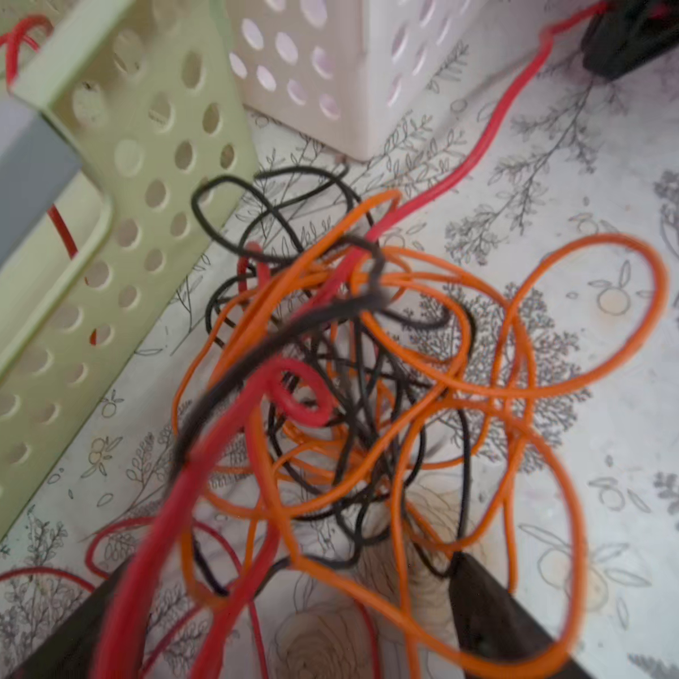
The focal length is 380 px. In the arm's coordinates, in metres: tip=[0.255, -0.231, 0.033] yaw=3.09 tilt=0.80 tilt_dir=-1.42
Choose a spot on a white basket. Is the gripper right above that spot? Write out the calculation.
White basket: pixel (334, 64)
Going straight down, the gripper lands at: (315, 557)
Offset right in the picture ≈ 0.017 m
Offset up in the picture ≈ 0.136 m
Picture right, in the arm's axes = (cos(yaw), sin(yaw)) = (cos(3.09), sin(3.09)) = (-0.999, 0.052)
Picture up, in the arm's axes = (-sin(yaw), cos(yaw)) = (-0.052, -0.999)
Move = offset right × picture right + offset up × picture up = 0.017 × (-0.999, 0.052) + 0.136 × (-0.052, -0.999) = (-0.024, -0.135) m
New position = tip + move = (0.255, -0.231) + (-0.024, -0.135) = (0.231, -0.366) m
Length of the move = √((-0.024)² + (-0.135)²) = 0.137 m
Lined up (within 0.02 m)? 0.137 ≥ 0.02, so no
